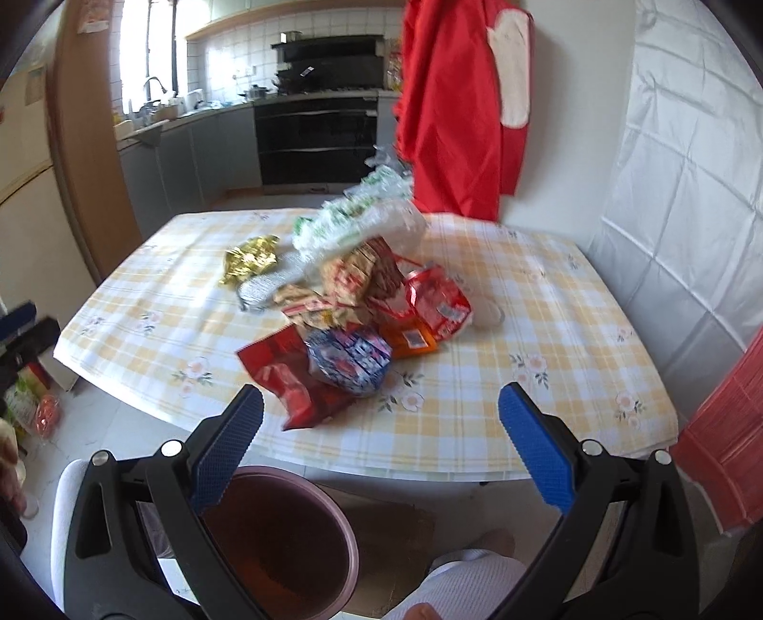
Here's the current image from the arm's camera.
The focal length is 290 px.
Operator: Would the blue-purple packet at pixel (351,358) lead if the gold foil wrapper and the blue-purple packet at pixel (351,358) got reeled in toward the camera together?
1: no 2: yes
Robot: 2
Operator: Suppose the right side of the image were blacked out. Would the gold foil wrapper be hidden?
1: no 2: yes
Robot: 1
Operator: First claim: the gold foil wrapper is closer to the camera than the blue-purple packet at pixel (351,358). Second claim: the blue-purple packet at pixel (351,358) is closer to the camera than the gold foil wrapper. Which should be rejected, the first claim or the second claim?
1: the first claim 2: the second claim
Robot: 1
